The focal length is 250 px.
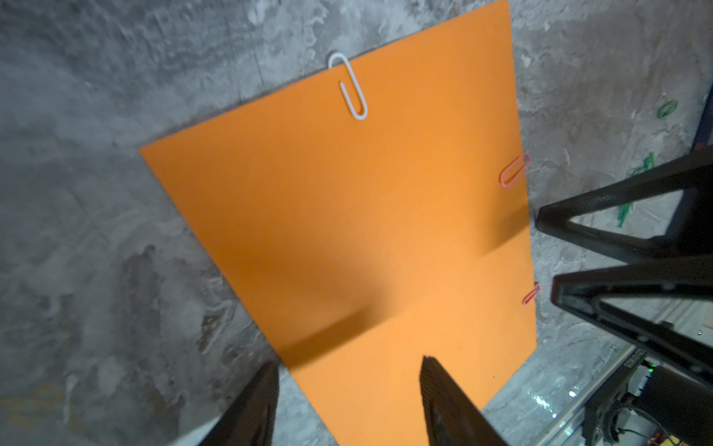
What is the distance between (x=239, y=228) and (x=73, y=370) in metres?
0.06

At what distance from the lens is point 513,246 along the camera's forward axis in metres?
0.14

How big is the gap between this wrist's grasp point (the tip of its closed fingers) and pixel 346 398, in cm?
2.9

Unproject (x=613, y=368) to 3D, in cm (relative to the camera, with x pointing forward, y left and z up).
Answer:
(28.5, -30.2, -15.0)

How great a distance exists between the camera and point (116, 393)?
7.5 cm

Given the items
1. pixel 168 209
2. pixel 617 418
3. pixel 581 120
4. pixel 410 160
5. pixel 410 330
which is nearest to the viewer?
pixel 168 209

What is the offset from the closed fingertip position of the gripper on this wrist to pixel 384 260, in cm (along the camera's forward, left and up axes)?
(1.0, -1.4, 3.8)

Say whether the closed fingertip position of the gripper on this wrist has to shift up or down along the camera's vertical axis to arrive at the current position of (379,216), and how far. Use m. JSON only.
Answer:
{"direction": "up", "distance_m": 0.055}

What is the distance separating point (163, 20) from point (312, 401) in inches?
5.06

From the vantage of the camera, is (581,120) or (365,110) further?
(581,120)

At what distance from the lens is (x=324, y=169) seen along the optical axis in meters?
0.09

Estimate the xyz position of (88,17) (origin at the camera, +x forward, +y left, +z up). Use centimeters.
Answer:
(5.6, 5.9, 4.5)

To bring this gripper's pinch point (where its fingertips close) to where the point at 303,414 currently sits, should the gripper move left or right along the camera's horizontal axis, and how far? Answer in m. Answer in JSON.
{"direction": "left", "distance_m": 0.020}

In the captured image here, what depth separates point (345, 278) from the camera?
0.10 metres

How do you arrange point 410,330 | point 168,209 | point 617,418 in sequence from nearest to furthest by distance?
point 168,209 < point 410,330 < point 617,418

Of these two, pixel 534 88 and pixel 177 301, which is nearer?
pixel 177 301

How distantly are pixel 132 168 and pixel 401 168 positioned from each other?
0.09 metres

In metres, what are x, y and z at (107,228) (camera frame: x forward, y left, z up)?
(0.066, 0.064, 0.000)

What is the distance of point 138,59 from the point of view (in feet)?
0.20

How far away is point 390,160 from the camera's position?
0.316 ft

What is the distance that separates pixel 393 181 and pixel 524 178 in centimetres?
8.8

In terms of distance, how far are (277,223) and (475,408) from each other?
0.253ft

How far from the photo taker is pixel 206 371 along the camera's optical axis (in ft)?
0.28

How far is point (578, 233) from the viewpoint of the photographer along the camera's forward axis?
0.456ft

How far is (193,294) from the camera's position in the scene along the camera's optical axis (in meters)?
0.08

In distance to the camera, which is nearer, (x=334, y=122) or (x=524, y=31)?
(x=334, y=122)

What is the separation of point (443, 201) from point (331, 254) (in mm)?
56
